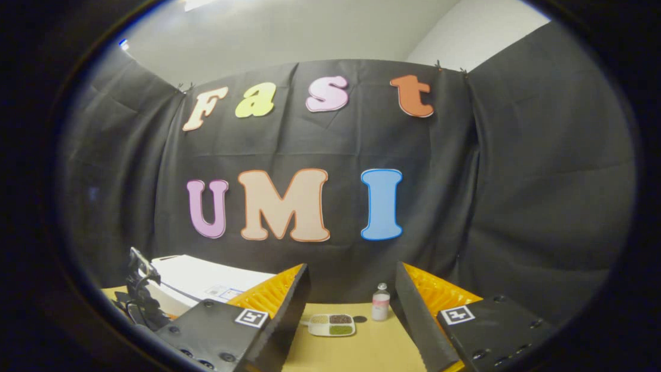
[request] which of the spot at pixel (270, 66) and the spot at pixel (433, 86) does the camera see from farther away
Answer in a sentence.
[reply] Comparing the spot at pixel (270, 66) with the spot at pixel (433, 86), the object at greater depth is the spot at pixel (270, 66).
[request] Please determine how far apart the spot at pixel (476, 166) and the spot at pixel (339, 128) are. Answer in cm. Answer in a sentence.
[reply] Between the spot at pixel (476, 166) and the spot at pixel (339, 128), the distance is 63.0 centimeters.
[request] distance camera the spot at pixel (339, 128)
Answer in cm. Answer in a sentence.
[reply] From the lens, the spot at pixel (339, 128) is about 77.1 centimeters away.
[request] From where this photo was taken, how far away is the spot at pixel (476, 166) in cm? Answer in a sentence.
[reply] The camera is separated from the spot at pixel (476, 166) by 65.0 centimeters.
[request] i need the depth for the spot at pixel (363, 260)
Answer in cm. Answer in a sentence.
[reply] The distance between the lens and the spot at pixel (363, 260) is 69.4 centimeters.
[request] Estimate depth: the spot at pixel (211, 165). Answer in cm. Answer in a sentence.
[reply] The camera depth at the spot at pixel (211, 165) is 79.8 centimeters.
